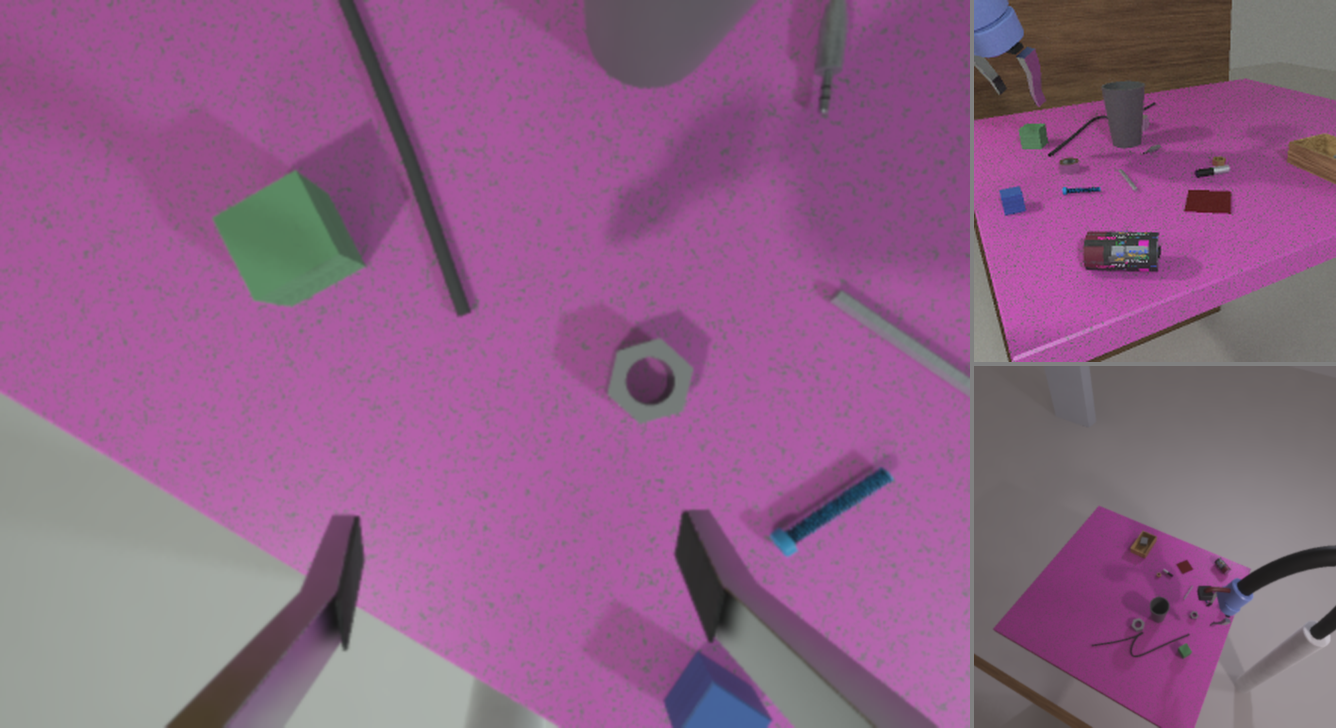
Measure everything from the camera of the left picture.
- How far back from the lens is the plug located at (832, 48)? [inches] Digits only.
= 8.4
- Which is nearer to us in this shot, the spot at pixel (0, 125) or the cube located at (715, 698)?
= cube located at (715, 698)
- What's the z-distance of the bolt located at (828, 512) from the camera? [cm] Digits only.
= 21.8
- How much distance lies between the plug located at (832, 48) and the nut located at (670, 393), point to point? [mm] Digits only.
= 125
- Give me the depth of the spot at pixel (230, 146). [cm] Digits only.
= 24.1
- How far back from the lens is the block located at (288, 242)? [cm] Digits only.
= 20.7
